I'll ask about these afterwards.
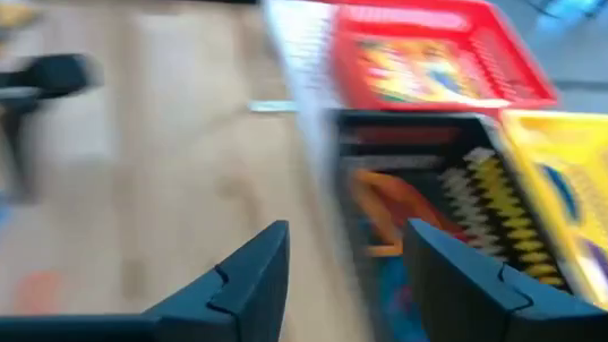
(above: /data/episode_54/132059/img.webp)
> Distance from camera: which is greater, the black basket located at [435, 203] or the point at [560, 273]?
black basket located at [435, 203]
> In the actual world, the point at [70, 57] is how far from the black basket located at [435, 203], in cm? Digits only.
27.8
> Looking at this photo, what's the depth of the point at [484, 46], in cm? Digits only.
30.5
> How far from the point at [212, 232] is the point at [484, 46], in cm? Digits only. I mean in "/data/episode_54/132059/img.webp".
28.7
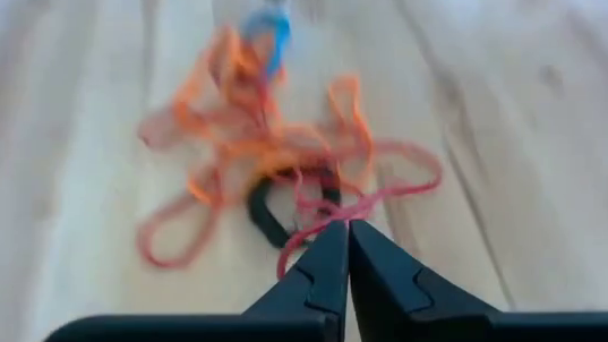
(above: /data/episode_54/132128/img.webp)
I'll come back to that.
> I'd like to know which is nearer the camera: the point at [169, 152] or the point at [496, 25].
point at [169, 152]
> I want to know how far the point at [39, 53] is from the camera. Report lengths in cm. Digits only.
27.6
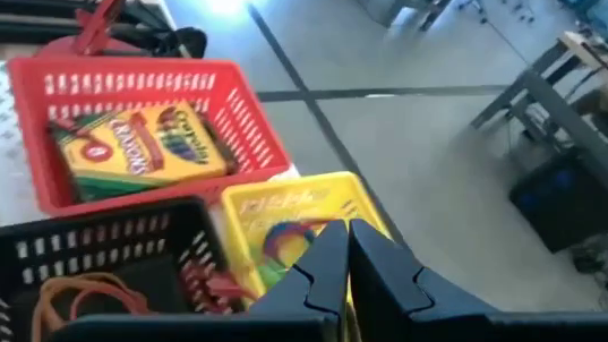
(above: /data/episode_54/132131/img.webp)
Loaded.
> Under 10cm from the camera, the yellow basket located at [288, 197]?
No.
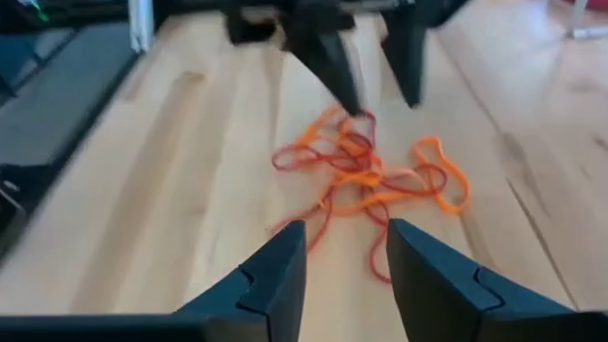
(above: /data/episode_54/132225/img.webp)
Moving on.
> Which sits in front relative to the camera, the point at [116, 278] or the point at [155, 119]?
point at [116, 278]
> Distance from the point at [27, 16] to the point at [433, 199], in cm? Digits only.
65.3
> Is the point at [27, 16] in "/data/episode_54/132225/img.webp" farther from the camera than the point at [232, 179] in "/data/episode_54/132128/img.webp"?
Yes.
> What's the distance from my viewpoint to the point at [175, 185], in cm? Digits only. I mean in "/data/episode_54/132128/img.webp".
20.8
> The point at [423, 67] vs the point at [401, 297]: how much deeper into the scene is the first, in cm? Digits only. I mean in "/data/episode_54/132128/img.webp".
17.7
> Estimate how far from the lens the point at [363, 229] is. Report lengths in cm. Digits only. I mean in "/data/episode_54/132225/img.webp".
24.5
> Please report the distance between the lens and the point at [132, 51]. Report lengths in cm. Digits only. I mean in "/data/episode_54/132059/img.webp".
42.4
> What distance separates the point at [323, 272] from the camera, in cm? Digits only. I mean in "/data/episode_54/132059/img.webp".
34.7
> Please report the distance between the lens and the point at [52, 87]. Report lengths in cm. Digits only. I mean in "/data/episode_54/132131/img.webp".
25.0
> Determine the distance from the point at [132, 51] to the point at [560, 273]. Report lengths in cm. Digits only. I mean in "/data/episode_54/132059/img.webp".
44.6
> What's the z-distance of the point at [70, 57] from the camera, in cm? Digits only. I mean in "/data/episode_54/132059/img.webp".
27.6
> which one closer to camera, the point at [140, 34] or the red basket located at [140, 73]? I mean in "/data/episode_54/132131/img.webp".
red basket located at [140, 73]
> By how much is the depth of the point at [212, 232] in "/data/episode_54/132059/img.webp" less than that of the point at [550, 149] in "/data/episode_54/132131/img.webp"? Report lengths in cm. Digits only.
232.2
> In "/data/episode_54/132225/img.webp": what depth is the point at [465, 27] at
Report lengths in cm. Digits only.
43.6
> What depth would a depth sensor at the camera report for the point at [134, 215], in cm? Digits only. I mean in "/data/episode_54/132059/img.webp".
33.0
